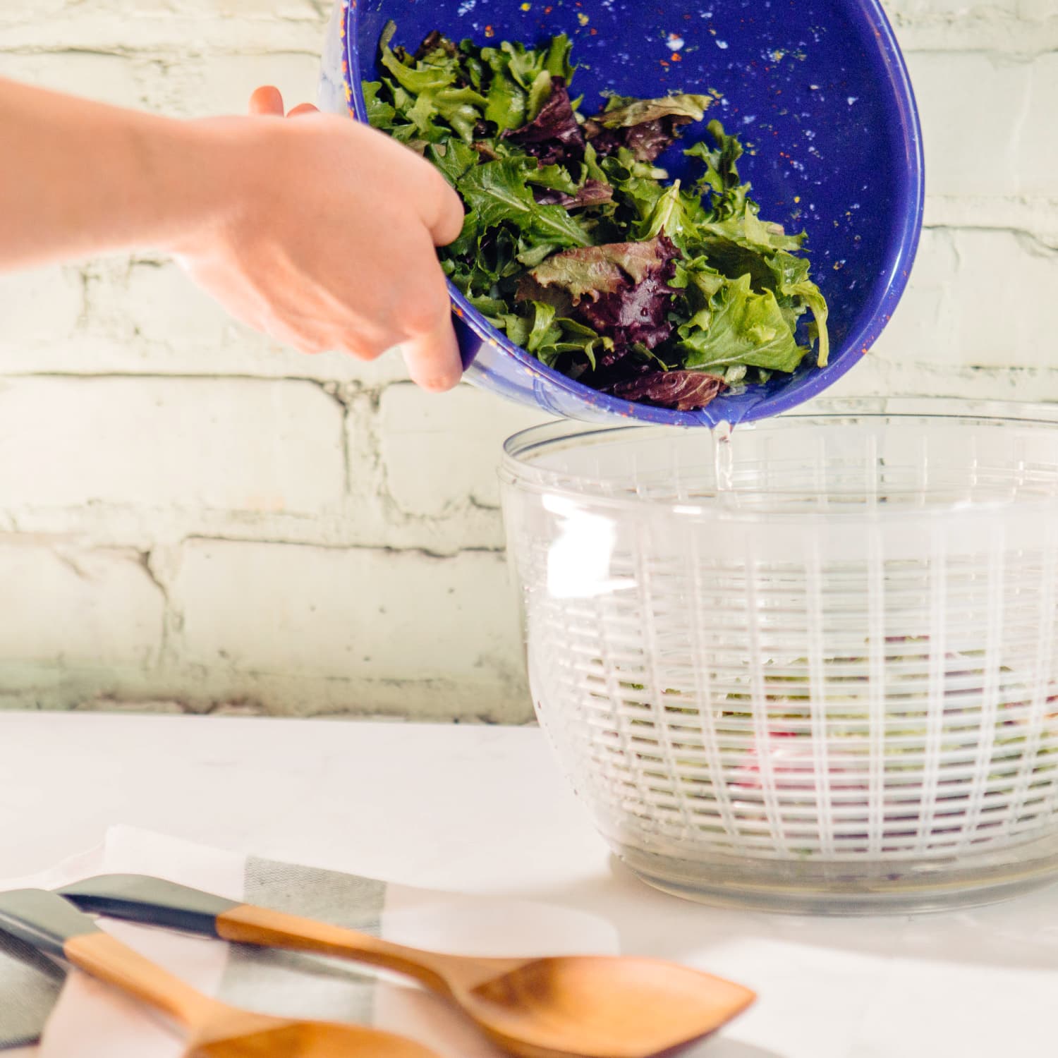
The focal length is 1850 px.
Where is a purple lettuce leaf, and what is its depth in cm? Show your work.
Location: (611, 288)
Endpoints: (523, 279), (675, 292)
Apparent size = sqrt((675 - 523)**2 + (292 - 279)**2) = 153 px
True size ~ 6.0 cm
Distance = focal length * true size / apparent size = 1850 * 6.0 / 153 = 72.5 cm
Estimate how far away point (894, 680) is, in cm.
64.9
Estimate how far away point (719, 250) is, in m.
0.755
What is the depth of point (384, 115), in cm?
72.3
